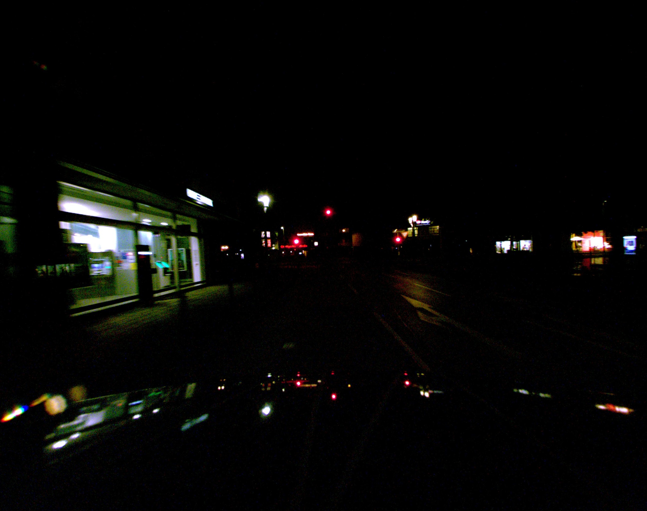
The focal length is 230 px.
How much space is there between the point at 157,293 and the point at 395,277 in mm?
12115

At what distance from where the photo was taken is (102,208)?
7.17 metres

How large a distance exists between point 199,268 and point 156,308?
4.45 meters

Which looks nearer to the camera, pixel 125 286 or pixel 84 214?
pixel 84 214

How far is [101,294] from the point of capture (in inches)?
373

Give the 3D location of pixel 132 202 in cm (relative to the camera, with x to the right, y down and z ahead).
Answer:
(-614, -176, 724)

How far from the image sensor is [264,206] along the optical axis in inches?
448

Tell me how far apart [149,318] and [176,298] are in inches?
120

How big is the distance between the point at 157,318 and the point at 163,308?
4.83 ft

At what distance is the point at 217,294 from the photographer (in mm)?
9624

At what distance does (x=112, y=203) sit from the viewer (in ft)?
23.7

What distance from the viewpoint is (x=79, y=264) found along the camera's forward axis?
241 inches

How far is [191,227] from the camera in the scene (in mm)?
11467

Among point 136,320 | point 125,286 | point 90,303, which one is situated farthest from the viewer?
point 125,286

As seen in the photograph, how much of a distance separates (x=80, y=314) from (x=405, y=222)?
49.6 metres

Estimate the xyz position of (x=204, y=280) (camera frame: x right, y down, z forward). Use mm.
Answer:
(-6184, 1160, 11649)

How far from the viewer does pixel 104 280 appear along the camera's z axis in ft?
31.7

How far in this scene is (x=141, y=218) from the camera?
29.9ft

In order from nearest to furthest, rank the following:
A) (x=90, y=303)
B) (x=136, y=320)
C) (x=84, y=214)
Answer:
(x=136, y=320) → (x=84, y=214) → (x=90, y=303)

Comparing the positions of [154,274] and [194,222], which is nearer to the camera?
[154,274]

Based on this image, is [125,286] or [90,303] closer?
[90,303]

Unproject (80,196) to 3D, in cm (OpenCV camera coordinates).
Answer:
(-667, -167, 620)

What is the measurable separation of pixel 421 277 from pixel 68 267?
14.7m
